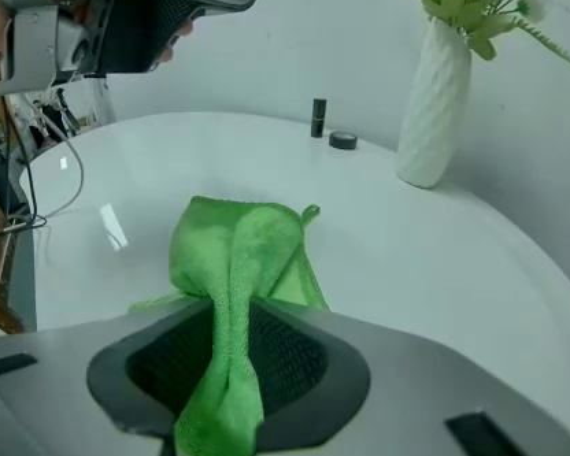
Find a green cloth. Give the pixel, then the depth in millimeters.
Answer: (244,243), 124 millimetres
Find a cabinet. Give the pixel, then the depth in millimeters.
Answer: I don't see a cabinet.
